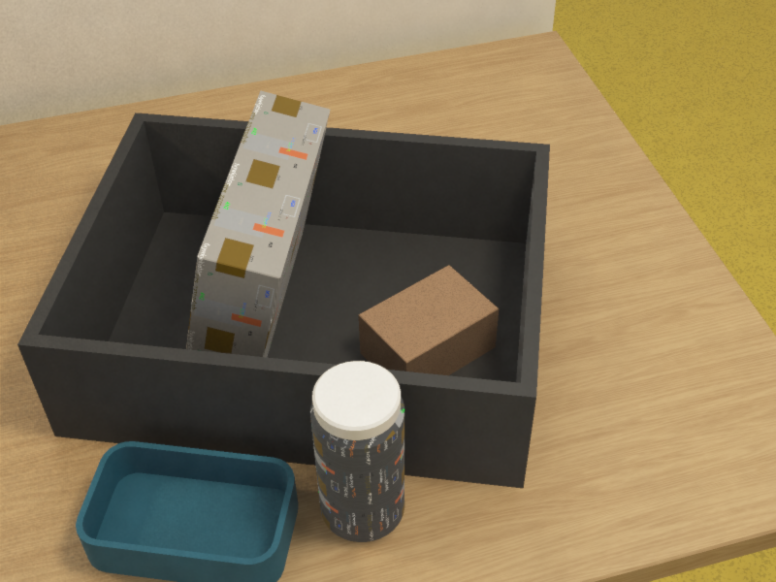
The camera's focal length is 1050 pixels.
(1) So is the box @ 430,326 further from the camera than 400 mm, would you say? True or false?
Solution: True.
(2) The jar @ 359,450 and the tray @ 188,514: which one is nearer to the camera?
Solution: The jar.
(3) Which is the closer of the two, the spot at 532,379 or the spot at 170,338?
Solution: The spot at 532,379.
